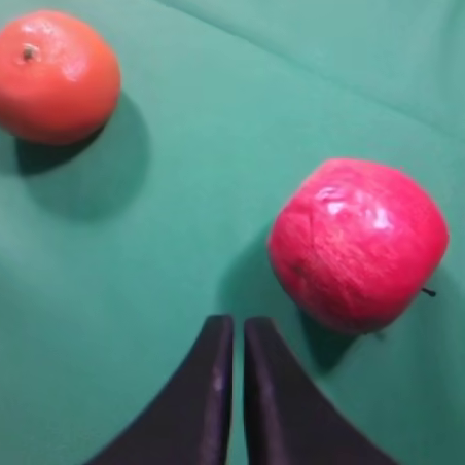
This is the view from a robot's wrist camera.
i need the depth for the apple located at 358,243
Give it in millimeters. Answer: approx. 206 mm
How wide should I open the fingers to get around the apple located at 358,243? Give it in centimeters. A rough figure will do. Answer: approx. 7 cm
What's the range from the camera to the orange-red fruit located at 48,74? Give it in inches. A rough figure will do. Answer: approx. 11 in
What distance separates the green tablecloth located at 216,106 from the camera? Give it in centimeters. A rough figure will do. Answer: approx. 32 cm
